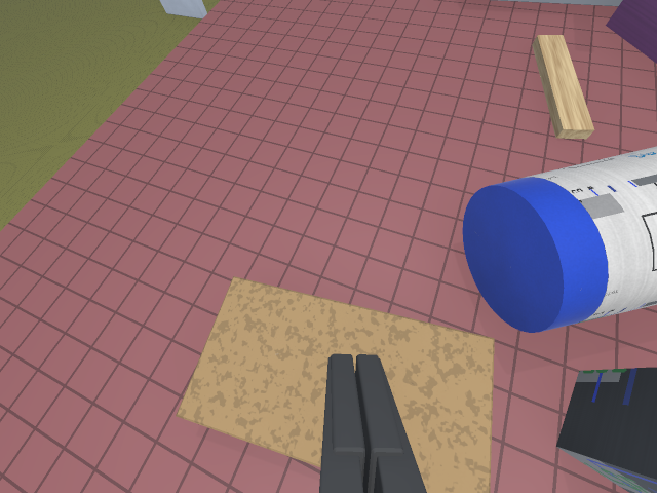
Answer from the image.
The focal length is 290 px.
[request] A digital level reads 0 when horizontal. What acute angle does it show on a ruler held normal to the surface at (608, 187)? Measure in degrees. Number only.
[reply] 77
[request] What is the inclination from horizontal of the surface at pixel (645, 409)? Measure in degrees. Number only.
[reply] 90
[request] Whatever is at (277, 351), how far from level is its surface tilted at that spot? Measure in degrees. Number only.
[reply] 0
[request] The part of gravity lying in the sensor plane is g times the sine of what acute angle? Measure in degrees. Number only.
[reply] 26
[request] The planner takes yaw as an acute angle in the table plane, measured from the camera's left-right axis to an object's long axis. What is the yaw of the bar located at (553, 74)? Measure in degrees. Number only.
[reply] 82
